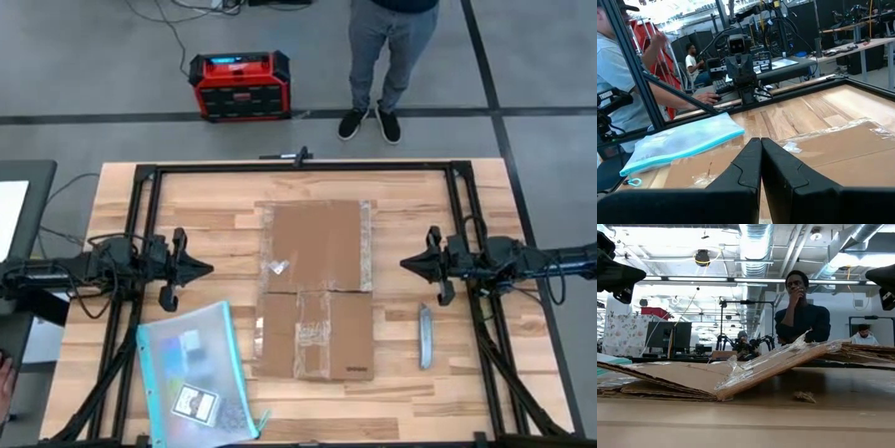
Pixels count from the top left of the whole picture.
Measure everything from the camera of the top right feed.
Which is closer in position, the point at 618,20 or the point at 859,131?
the point at 859,131

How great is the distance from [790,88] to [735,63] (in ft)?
1.150

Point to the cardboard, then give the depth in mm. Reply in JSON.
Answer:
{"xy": [857, 156], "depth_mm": 360}

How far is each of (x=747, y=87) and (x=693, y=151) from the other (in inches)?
12.81

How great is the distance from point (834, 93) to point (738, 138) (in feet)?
1.232

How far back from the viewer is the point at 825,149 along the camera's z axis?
402 mm

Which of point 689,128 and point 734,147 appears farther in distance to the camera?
point 689,128

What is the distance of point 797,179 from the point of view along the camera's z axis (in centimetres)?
6.4

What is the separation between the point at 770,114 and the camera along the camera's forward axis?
2.171 ft

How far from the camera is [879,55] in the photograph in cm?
348.0

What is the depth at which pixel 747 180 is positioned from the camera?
0.062m

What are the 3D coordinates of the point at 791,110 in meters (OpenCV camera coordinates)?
(0.144, -0.005, 0.644)

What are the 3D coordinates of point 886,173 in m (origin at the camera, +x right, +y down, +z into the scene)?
(0.214, 0.093, 0.309)

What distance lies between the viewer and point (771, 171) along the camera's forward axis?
83 millimetres

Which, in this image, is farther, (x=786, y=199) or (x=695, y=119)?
(x=695, y=119)

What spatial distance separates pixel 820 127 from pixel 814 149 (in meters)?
0.104

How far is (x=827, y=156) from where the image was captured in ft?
1.245

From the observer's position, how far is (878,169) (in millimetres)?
319
